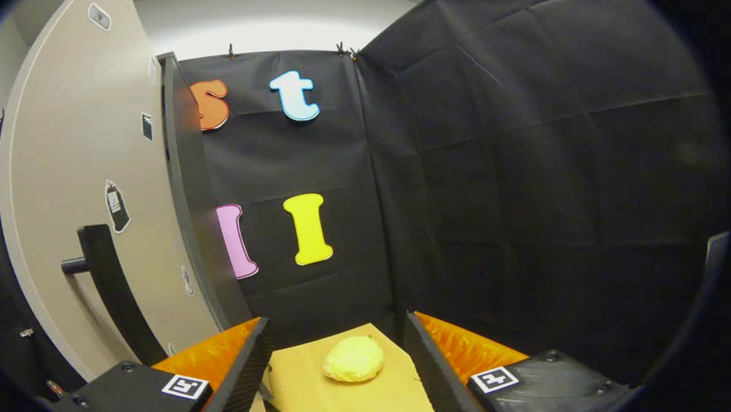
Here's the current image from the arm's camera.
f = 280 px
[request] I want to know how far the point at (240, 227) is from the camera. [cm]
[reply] Estimated at 96.0 cm.
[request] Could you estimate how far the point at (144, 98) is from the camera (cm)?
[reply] 26.6 cm.
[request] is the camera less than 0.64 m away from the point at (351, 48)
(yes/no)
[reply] No
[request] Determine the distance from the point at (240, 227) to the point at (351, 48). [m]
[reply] They're about 1.270 m apart.
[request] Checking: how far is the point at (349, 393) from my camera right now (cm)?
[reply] It's 56.3 cm away.
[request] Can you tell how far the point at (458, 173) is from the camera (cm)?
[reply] Approximately 86.3 cm.
